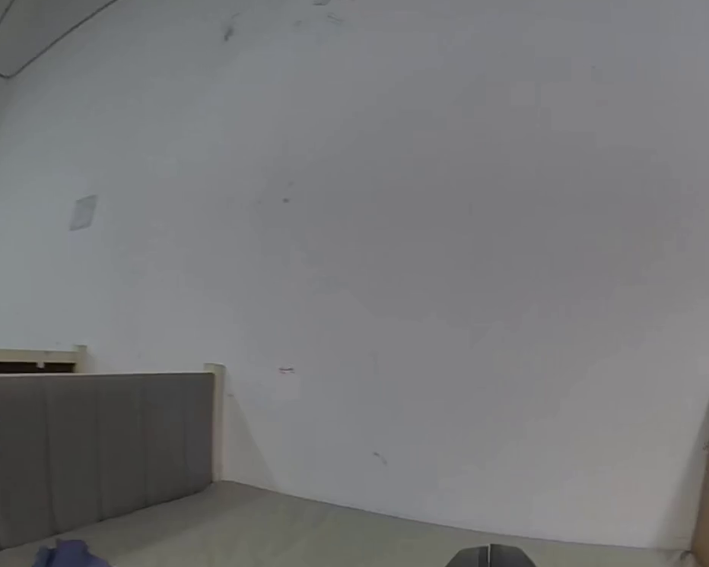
d(the surface at <429, 295>, the surface at <128, 286>): 129.4 cm.
the surface at <429, 295> distance from lens: 119.8 cm.
spatial distance the surface at <181, 251> to the surface at <592, 546>: 169.1 cm.
depth of the surface at <592, 546>: 84.9 cm.
the surface at <128, 286> depth: 173.4 cm.
dist the surface at <280, 503> to the surface at <452, 270>: 84.1 cm.
the surface at <181, 251>/the surface at <141, 478> closer to camera: The surface at <141, 478>.
depth of the surface at <452, 270>: 118.5 cm.
